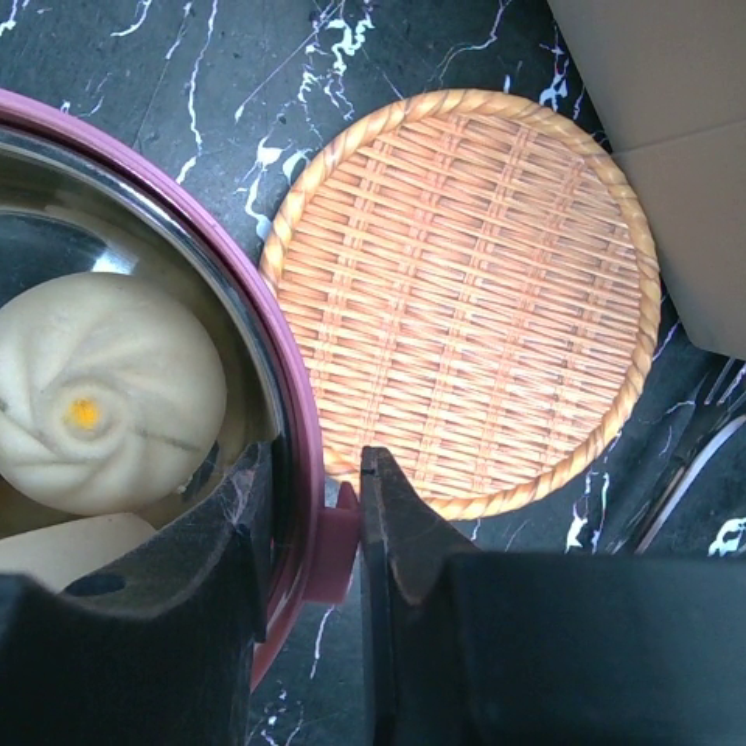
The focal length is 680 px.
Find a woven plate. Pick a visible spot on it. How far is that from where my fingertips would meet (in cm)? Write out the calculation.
Where the fingertips would meet: pixel (319, 460), depth ≈ 14.9 cm
Woven plate: pixel (462, 271), depth ≈ 28.9 cm
Ahead = object depth - fingertip depth = 28.9 - 14.9 = 14.0 cm
Right of the fingertips ≈ 5.4 cm
Down from the fingertips ≈ -6.4 cm
Straight-line distance = √(ahead² + right² + down²) = √(14.0² + 5.4² + (-6.4)²) = 16.3 cm
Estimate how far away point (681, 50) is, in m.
0.222
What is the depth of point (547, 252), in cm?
29.4
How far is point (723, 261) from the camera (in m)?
0.263
